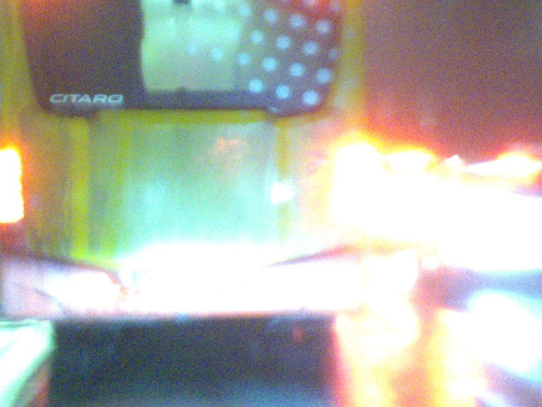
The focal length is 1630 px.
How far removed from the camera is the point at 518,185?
59.8 feet

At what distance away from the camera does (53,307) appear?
10770 millimetres

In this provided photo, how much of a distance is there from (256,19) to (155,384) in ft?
8.16

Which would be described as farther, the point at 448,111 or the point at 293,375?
the point at 448,111

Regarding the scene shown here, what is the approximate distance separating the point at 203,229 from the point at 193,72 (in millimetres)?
1025

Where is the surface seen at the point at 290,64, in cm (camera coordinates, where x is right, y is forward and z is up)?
(13, 1073, 91)

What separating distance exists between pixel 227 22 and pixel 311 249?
5.18 feet

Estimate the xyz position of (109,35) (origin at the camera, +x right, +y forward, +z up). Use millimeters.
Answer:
(-1061, 10717, 1094)

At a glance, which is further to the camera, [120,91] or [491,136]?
[491,136]

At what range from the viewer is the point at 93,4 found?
10.7m

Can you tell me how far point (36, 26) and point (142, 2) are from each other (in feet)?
2.34

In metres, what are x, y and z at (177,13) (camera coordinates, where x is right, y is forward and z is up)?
(-0.62, 10.71, 1.24)

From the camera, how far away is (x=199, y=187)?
35.2 ft

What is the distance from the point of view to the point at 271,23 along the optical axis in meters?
10.7

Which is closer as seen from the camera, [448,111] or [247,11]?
[247,11]

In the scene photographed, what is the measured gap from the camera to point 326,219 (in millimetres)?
10776

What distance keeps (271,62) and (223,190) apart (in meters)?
0.90

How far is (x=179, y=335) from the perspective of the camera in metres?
10.7

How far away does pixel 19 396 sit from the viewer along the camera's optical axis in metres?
10.6

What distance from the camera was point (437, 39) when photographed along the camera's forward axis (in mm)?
58332

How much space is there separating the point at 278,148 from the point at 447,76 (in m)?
48.2

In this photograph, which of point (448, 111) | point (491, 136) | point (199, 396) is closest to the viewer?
point (199, 396)

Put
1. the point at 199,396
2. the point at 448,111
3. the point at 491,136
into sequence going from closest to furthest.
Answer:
the point at 199,396, the point at 491,136, the point at 448,111
